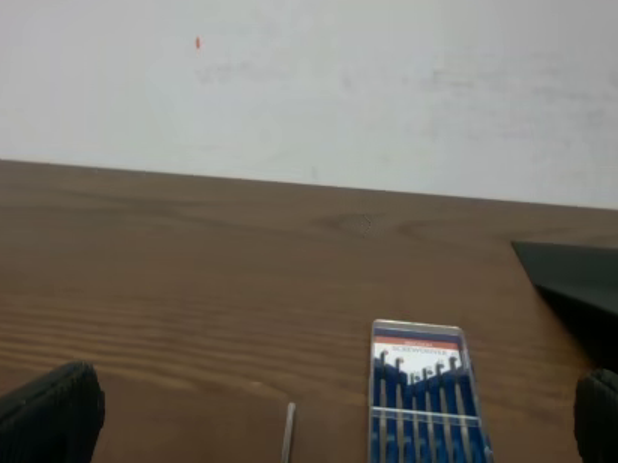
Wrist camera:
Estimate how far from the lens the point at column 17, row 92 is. 24.9 inches
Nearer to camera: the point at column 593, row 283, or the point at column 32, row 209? the point at column 593, row 283
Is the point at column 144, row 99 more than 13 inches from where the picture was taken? yes
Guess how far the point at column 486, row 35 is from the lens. 20.4 inches
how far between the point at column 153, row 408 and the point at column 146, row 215 11.0 inches
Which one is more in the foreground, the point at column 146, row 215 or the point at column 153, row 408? the point at column 153, row 408
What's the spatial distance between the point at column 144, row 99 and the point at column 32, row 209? 7.1 inches
